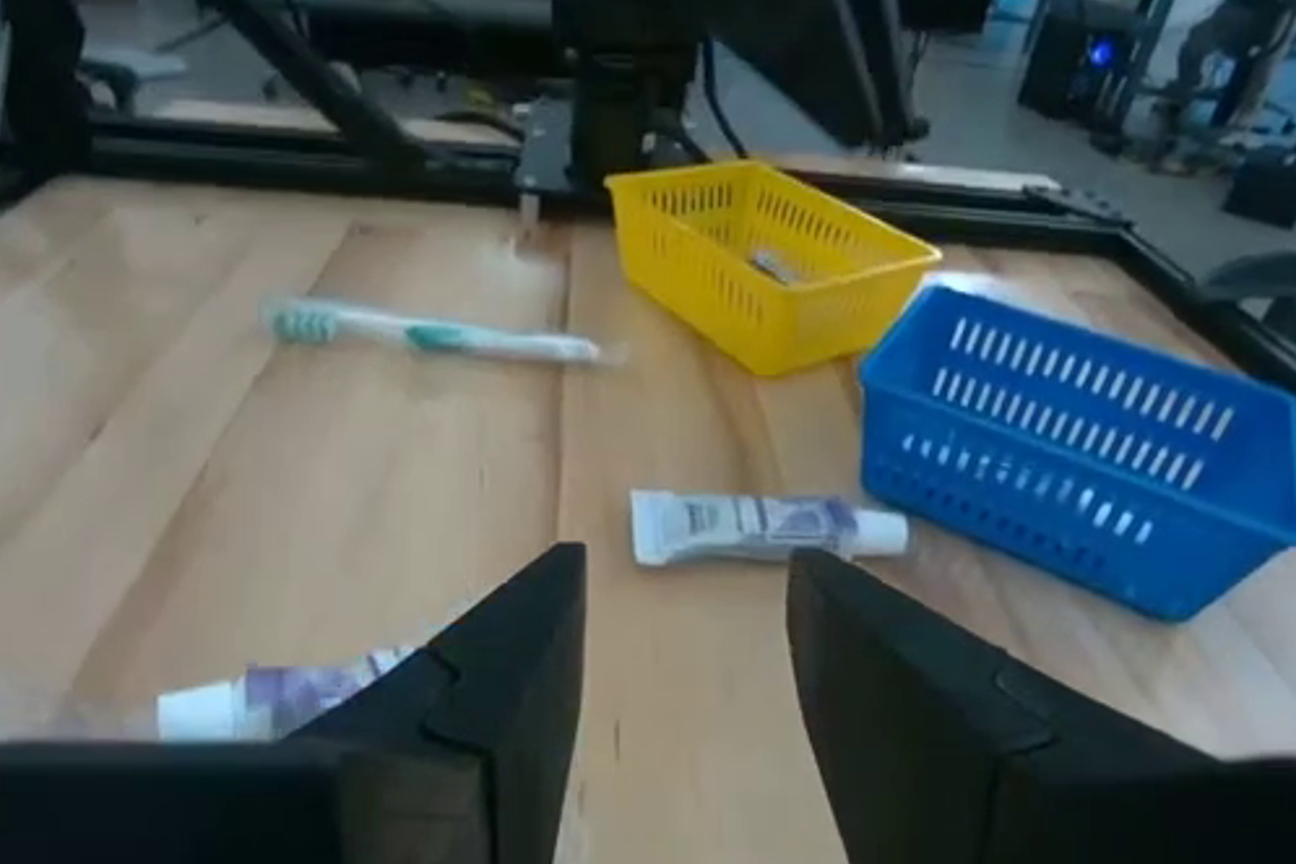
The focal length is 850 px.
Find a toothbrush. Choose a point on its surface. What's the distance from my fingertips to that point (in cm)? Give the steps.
Where the fingertips would meet: at (708, 573), depth ≈ 10.9 cm
Toothbrush: at (305, 321), depth ≈ 39.9 cm
Forward = object depth − fingertip depth = 39.9 − 10.9 = 29.0 cm
Right of the fingertips ≈ -16.2 cm
Down from the fingertips ≈ -6.9 cm
Straight-line distance = √(forward² + right² + down²) = √(29.0² + (-16.2)² + (-6.9)²) = 33.9 cm
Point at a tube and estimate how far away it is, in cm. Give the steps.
Position in the image: (688, 526)
Edges: (633, 528), (906, 528)
Size in the image = 906 − 633 = 273 px
Actual size ≈ 9.9 cm
Depth = focal length × actual size ÷ size in the image = 850 × 9.9 ÷ 273 = 30.8 cm
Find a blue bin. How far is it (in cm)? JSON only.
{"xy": [1161, 529], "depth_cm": 28.2}
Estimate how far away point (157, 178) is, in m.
0.543
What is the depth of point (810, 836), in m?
0.225
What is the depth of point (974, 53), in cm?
529.8
